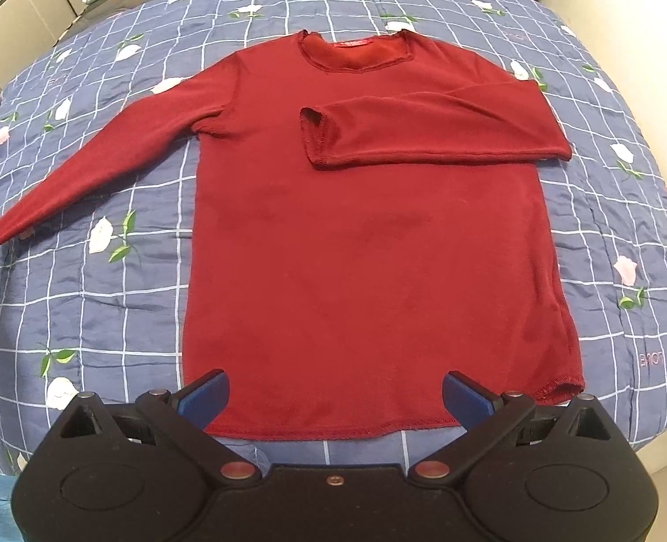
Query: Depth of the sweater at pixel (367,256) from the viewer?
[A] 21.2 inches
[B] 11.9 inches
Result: [B] 11.9 inches
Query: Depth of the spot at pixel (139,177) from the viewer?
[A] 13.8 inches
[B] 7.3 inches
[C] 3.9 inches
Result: [A] 13.8 inches
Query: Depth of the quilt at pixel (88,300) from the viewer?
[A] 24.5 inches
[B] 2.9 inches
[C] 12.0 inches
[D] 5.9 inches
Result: [C] 12.0 inches
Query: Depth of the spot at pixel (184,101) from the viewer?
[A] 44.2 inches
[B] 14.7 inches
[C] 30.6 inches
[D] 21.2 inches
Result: [B] 14.7 inches
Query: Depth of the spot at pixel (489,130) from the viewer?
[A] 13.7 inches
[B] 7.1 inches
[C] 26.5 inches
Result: [A] 13.7 inches
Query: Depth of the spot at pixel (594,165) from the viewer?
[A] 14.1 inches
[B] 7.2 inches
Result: [A] 14.1 inches
